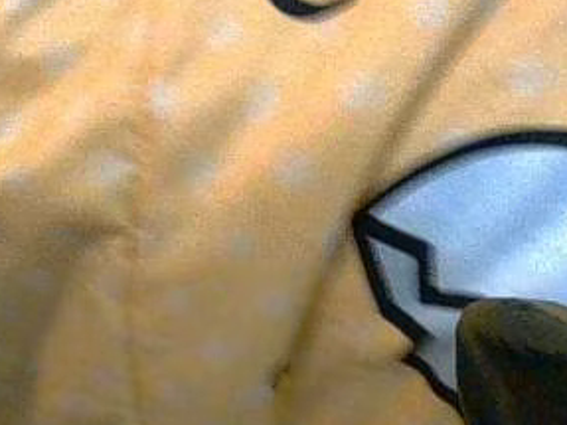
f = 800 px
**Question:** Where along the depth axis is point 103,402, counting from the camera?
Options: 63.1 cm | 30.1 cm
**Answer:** 30.1 cm

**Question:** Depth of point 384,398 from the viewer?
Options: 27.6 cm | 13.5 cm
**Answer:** 27.6 cm

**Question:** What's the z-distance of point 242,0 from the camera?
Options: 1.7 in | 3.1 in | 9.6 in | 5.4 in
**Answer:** 9.6 in

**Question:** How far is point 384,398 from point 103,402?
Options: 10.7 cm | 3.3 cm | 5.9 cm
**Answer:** 10.7 cm

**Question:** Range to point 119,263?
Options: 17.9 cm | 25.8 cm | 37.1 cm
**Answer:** 25.8 cm

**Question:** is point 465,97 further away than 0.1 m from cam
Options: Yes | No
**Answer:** Yes

